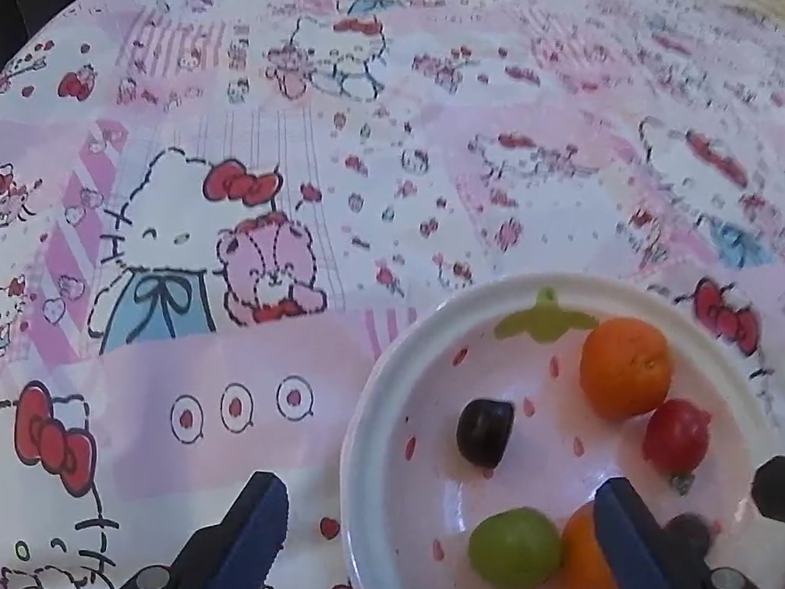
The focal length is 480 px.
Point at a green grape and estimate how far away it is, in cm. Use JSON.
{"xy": [515, 546], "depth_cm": 15.2}
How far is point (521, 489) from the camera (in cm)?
19.0
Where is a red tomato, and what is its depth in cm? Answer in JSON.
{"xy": [676, 438], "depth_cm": 18.6}
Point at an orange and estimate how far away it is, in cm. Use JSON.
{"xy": [624, 367], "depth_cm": 18.6}
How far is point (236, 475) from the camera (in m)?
0.16
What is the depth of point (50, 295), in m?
0.16
